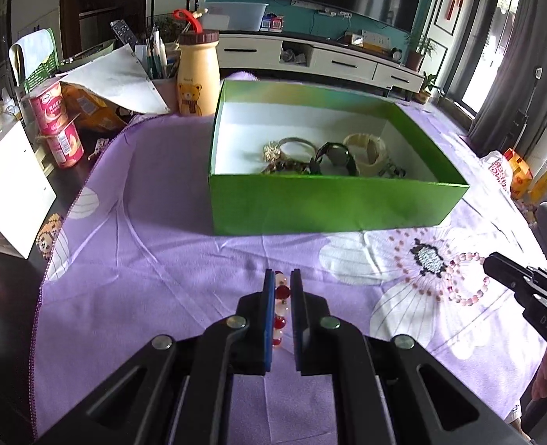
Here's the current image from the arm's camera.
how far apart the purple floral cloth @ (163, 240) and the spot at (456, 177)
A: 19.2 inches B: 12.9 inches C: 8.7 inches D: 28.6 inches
B
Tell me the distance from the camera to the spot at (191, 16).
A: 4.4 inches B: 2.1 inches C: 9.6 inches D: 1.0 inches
C
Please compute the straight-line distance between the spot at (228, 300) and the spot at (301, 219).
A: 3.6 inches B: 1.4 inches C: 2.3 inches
A
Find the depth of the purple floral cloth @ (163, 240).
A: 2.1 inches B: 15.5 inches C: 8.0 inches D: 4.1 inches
C
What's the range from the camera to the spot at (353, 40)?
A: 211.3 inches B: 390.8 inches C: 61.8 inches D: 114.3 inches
C
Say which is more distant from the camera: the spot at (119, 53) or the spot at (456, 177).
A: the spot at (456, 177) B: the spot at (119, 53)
B
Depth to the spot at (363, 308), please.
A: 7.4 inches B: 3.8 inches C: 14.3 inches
A
